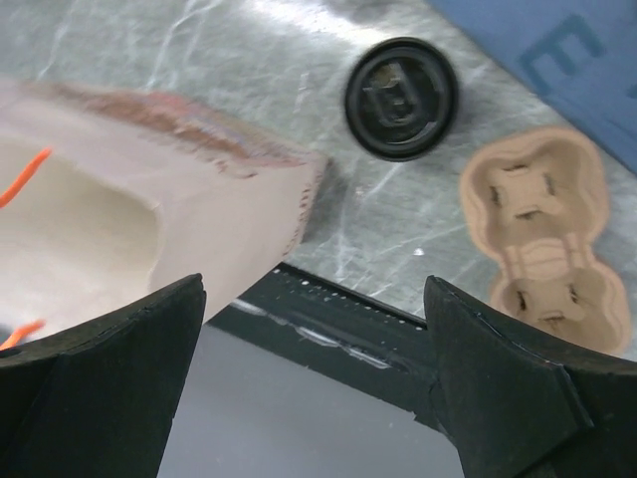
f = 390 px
Based on the image, should the gripper go left or right to approach the cardboard cup holder seen at 533,194?
=> right
Is the paper bag seen at 220,209 right or left of the gripper's fingertips from this viewpoint?
=> left
